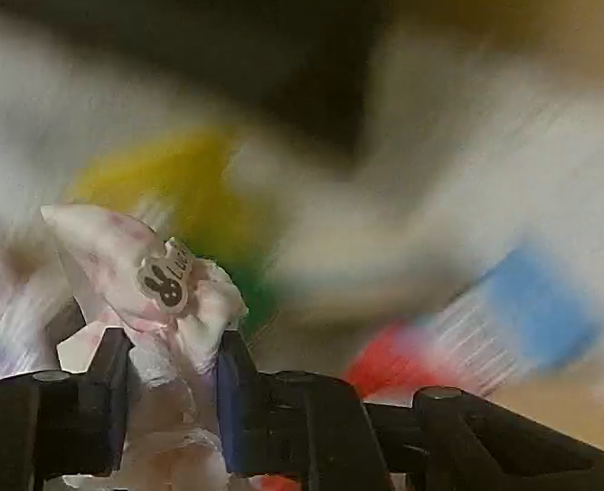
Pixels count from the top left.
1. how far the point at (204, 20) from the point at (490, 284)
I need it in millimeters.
210 millimetres
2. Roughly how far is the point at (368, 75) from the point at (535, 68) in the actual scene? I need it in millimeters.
148 millimetres
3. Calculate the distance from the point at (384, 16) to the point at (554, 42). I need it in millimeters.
161 millimetres
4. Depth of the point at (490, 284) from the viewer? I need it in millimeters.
325 millimetres
